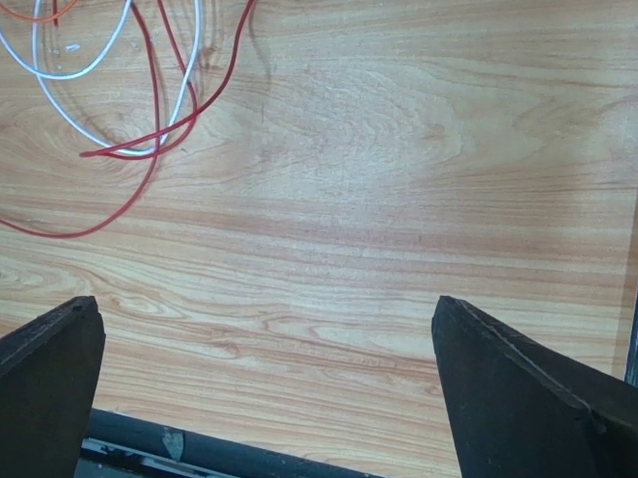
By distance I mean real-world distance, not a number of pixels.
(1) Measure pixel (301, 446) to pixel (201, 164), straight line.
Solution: ~15.5cm
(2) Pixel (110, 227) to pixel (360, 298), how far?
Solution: ~14.1cm
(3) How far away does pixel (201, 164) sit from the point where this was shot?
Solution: ~29.9cm
